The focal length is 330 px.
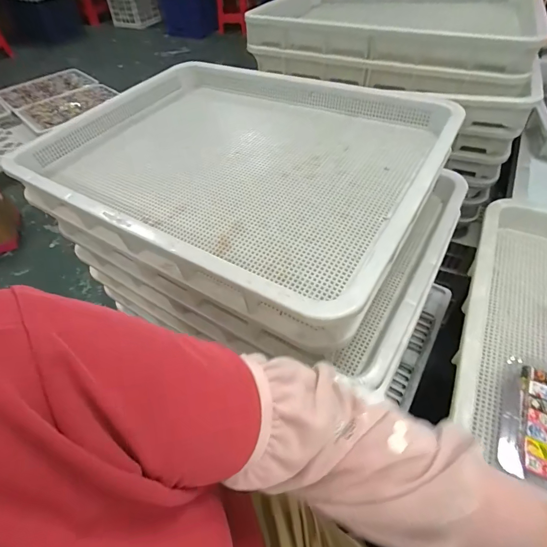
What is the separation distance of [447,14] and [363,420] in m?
1.228

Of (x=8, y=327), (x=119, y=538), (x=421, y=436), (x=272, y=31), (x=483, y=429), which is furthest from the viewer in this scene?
(x=272, y=31)

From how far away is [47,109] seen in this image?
192.0cm

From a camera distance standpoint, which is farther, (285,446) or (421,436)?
(421,436)

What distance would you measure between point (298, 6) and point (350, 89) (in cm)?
54.1

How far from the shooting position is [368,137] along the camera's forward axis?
55.7cm

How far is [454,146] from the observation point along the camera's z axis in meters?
0.786

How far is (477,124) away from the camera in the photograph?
2.356ft

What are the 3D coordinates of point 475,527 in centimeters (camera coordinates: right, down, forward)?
(12.9, 16.2, 22.4)

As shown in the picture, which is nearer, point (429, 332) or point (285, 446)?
point (285, 446)

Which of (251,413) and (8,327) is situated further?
(251,413)

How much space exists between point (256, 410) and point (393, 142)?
19.49 inches

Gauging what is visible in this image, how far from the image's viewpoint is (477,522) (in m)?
0.223

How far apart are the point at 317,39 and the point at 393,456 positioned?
32.30 inches

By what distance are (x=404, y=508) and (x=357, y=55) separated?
0.819 metres

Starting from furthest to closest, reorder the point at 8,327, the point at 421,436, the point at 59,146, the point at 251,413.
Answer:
the point at 59,146, the point at 421,436, the point at 251,413, the point at 8,327

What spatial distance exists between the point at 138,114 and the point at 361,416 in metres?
0.729

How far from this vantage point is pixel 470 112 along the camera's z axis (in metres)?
0.692

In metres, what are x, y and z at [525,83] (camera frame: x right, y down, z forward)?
(0.498, -0.376, 0.670)

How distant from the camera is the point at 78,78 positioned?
2.164 m

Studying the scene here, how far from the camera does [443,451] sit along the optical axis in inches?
9.67

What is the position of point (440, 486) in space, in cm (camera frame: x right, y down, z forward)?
(10.8, 13.8, 22.6)

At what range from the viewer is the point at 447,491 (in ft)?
0.727
